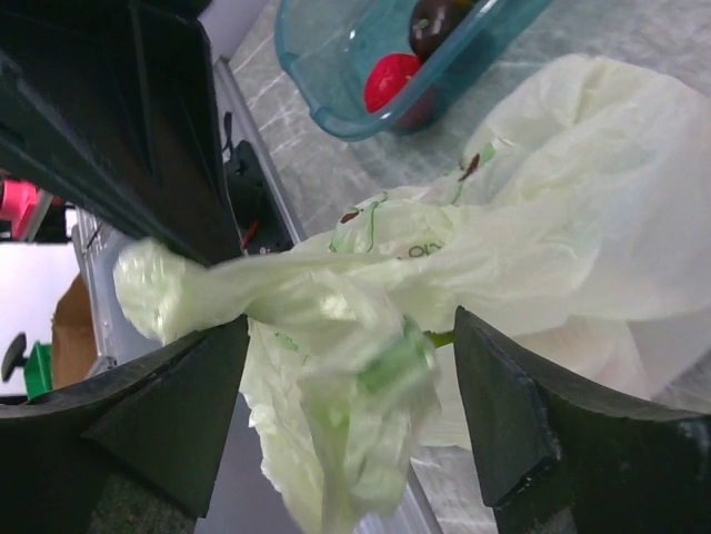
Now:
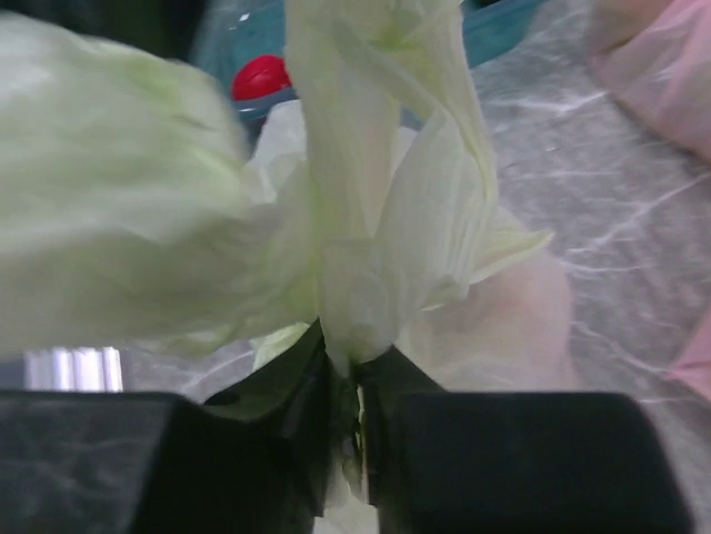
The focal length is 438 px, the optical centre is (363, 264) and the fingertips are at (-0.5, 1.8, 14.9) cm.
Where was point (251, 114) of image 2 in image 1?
[390, 117]
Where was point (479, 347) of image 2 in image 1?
out of view
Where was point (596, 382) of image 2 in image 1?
out of view
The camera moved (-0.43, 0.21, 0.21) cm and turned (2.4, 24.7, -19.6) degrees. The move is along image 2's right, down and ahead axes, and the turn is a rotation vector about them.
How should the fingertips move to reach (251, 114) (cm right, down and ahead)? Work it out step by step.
Same point in image 1: (390, 117)
Lens distortion: small
With the camera's turn undone = (390, 117) rotated by (-2.4, -24.7, 19.6) degrees = (247, 116)
Shift in x = 247 - 251 = -4 px, too small to triangulate
Estimated depth: about 34.7 cm
Right of the camera = (x - centre x) * depth / focal length = (251 - 363) * 34.7 / 438 = -8.9 cm
Down from the camera = (y - centre y) * depth / focal length = (114 - 264) * 34.7 / 438 = -11.9 cm
Offset = (right, down, depth) - fingertips = (-8.9, -11.9, 34.7) - (-0.5, 1.8, 14.9) = (-8.4, -13.7, 19.8) cm
If I closed now, would that point be between the fingertips? no
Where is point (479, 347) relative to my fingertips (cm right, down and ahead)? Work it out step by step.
Same point in image 1: out of view, so can't triangulate
Estimated depth: about 32.6 cm
Right of the camera = (x - centre x) * depth / focal length = (479 - 363) * 32.6 / 438 = 8.6 cm
Down from the camera = (y - centre y) * depth / focal length = (347 - 264) * 32.6 / 438 = 6.2 cm
Offset = (right, down, depth) - fingertips = (8.6, 6.2, 32.6) - (-0.5, 1.8, 14.9) = (9.1, 4.4, 17.7) cm
If I closed now, would that point be between the fingertips? no
